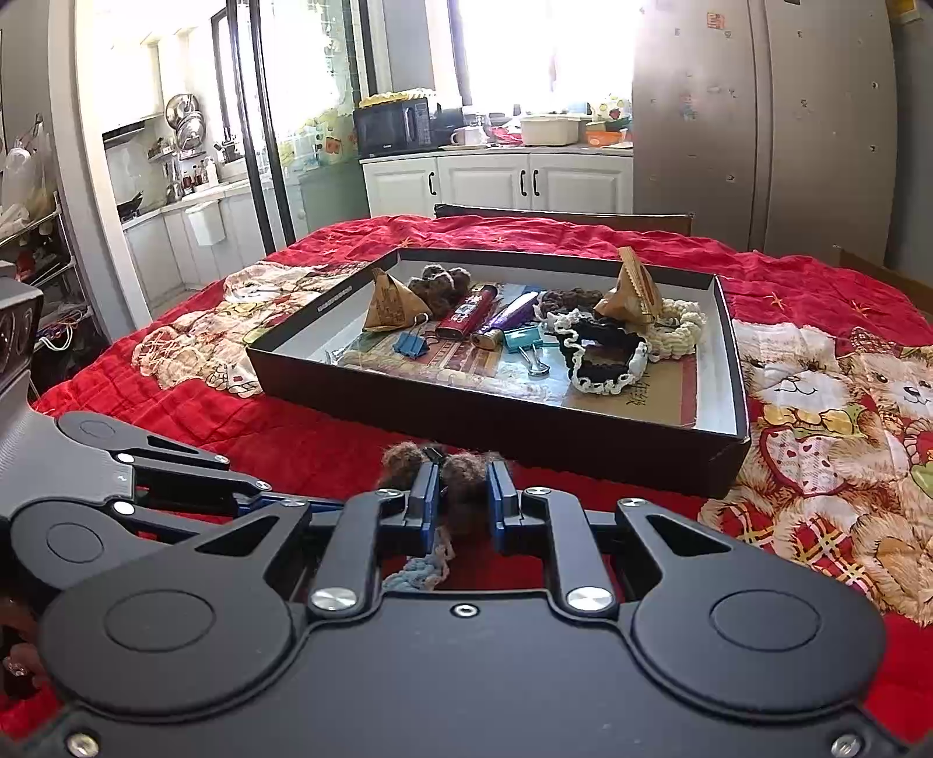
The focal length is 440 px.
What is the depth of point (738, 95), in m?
0.89
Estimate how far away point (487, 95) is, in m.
2.02
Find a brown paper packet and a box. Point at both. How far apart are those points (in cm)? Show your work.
Brown paper packet: pixel (396, 306), depth ≈ 34.8 cm
Box: pixel (675, 432), depth ≈ 17.7 cm
Offset in the image plane ≈ 16.8 cm
Depth offset = 34.8 - 17.7 = 17.1 cm
Distance = √(offset in the image plane² + depth offset²) = √(16.8² + 17.1²) = 24.0 cm
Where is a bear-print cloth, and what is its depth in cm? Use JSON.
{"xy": [296, 448], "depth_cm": 25.6}
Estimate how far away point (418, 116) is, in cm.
177.6
